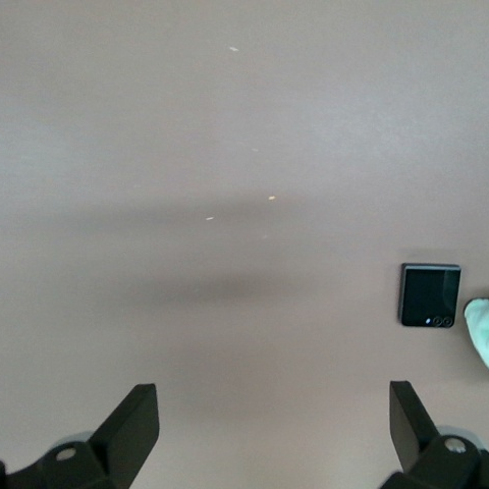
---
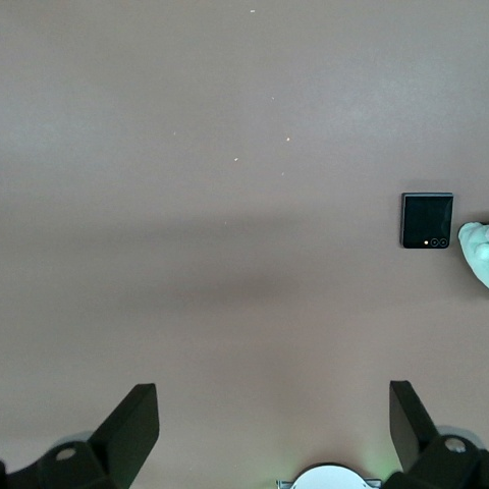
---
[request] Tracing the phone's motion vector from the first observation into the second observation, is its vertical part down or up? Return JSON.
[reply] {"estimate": "up"}
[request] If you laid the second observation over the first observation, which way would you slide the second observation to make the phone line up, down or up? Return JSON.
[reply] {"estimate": "down"}
